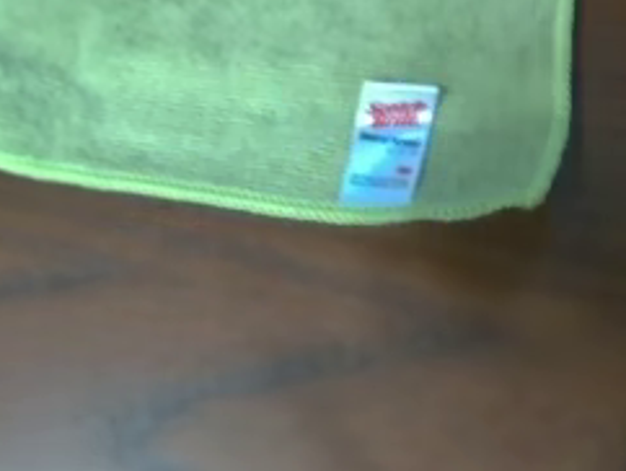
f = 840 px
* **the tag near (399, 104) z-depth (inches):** 9.4
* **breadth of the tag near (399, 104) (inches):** 0.8
